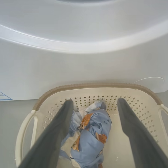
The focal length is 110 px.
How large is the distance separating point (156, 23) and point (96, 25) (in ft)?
0.32

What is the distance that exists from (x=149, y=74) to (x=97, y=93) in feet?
0.47

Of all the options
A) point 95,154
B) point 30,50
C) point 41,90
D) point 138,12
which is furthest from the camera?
point 41,90

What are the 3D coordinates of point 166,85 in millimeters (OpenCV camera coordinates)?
(269, 4, 335)

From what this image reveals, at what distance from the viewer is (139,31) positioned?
0.586ft

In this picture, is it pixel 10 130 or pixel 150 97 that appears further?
pixel 10 130

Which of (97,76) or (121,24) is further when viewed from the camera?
(97,76)

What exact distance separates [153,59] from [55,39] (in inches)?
7.71

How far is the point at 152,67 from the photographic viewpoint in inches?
9.74

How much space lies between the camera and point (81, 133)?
0.25m

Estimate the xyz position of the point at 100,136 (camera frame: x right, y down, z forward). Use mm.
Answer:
(35, 115, 246)

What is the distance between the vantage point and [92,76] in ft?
0.88

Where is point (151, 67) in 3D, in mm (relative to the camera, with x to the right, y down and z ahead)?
(157, -38, 246)

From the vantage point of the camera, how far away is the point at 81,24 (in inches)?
6.83

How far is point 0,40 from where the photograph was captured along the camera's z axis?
6.93 inches

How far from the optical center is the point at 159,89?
1.190 ft

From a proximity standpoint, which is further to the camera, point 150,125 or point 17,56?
point 150,125

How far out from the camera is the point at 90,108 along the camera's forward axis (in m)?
0.30

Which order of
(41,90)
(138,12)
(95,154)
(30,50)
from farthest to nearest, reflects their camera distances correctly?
(41,90) > (95,154) > (30,50) > (138,12)

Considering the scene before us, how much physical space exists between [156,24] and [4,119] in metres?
0.47

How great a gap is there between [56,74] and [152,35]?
20.3 cm

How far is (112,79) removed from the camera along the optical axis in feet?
0.94

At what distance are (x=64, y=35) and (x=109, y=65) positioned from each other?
0.349 feet
